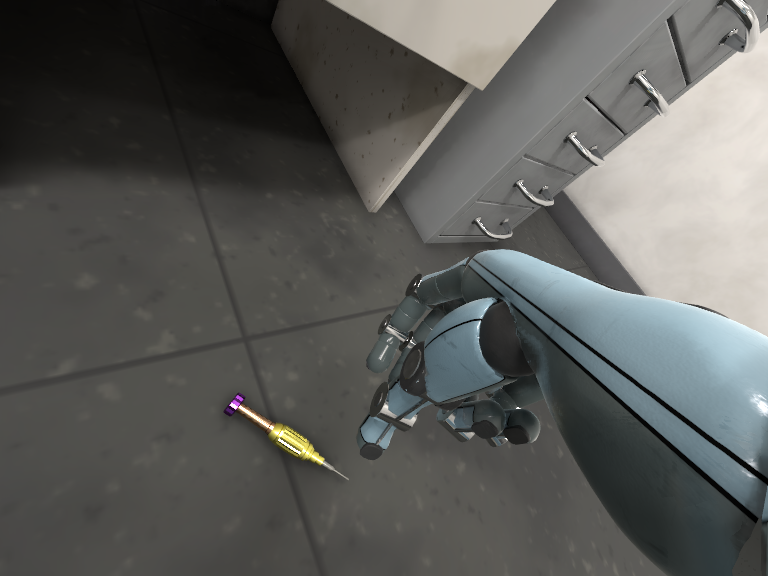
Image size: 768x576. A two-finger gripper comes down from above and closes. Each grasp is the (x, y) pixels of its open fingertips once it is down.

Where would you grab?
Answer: [[276, 464], [299, 423]]

